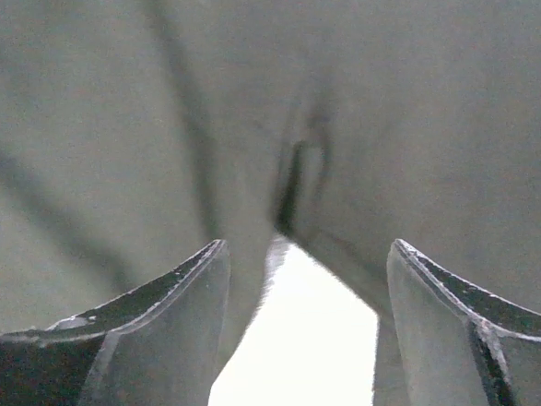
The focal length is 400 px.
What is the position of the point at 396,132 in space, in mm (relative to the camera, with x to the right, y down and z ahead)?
(71, -40, 218)

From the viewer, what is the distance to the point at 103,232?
23.1 cm

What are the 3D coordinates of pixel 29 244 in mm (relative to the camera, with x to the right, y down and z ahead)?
(-132, 23, 234)

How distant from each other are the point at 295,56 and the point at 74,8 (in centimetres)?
12.7

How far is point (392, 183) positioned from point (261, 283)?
3.62 inches

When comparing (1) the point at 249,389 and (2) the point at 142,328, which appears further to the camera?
(1) the point at 249,389

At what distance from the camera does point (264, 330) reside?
224 mm

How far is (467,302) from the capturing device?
83 mm

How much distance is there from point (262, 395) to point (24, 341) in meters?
0.20

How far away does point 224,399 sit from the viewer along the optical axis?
0.740ft

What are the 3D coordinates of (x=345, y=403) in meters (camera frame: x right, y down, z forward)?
(0.042, 0.112, 0.219)

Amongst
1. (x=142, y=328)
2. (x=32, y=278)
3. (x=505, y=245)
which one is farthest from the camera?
(x=32, y=278)

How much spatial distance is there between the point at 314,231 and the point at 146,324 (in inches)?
5.97

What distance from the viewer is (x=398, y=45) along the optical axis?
218 millimetres

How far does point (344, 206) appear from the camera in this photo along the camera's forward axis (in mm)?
220

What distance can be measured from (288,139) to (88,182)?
0.373 ft

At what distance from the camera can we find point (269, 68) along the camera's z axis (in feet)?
0.73

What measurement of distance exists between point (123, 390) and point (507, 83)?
0.775ft

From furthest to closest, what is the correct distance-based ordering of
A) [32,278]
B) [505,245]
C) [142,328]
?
[32,278] > [505,245] > [142,328]

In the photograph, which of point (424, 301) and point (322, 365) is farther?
point (322, 365)

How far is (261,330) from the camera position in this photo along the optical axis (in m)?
0.22

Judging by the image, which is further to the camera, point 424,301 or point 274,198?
point 274,198

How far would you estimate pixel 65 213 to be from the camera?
23.3cm
